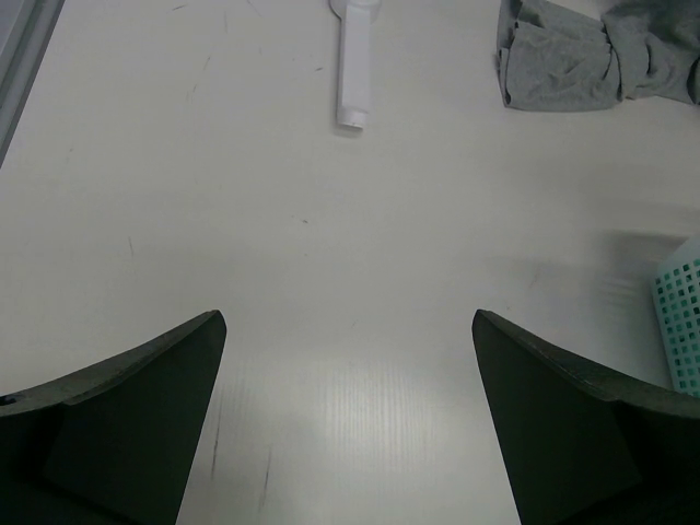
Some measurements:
[request] What is the distance between the camera and the table seen at [459, 142], in inches?
[reply] 18.6 inches.
[request] At what distance from the camera does the basket seen at [681, 328] appear, in inches?
[reply] 15.9 inches.
[request] How far from the camera would you say the surface at [38, 207] is, in inches?
[reply] 14.1 inches.
[request] I want to know how far the basket seen at [681, 328] is from the surface at [254, 185]. Report lengths in inches.
[reply] 16.9 inches.
[request] What's the depth to the surface at [254, 185], in inches?
[reply] 15.9 inches.
